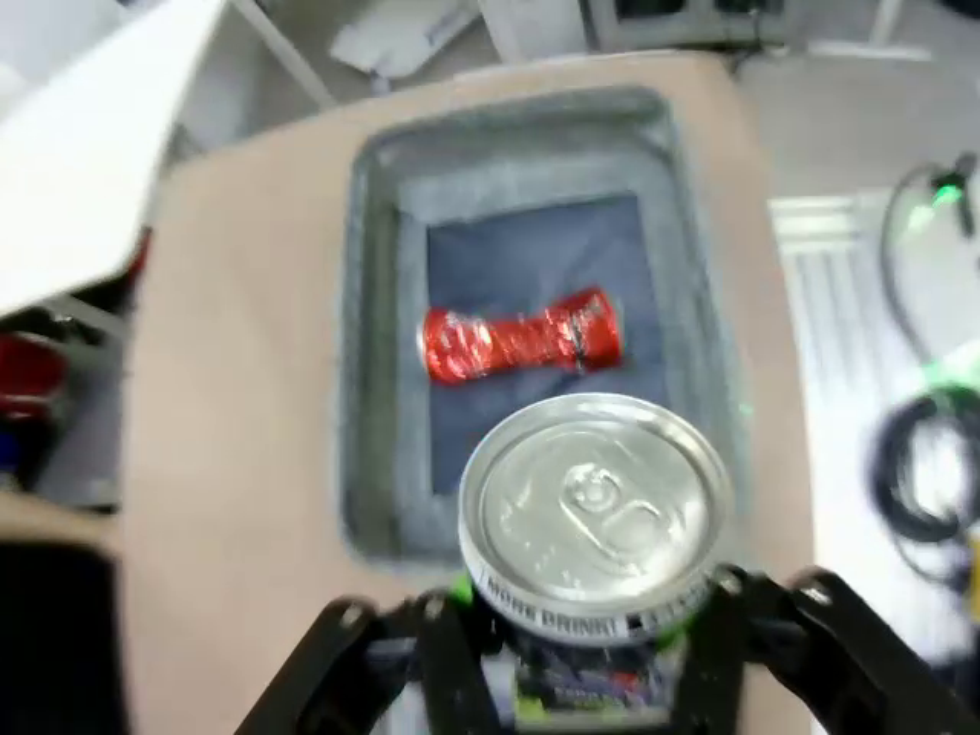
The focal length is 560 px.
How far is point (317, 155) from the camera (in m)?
0.48
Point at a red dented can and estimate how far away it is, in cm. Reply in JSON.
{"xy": [521, 342], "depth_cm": 33.3}
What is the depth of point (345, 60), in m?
1.69
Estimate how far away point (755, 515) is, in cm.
31.8
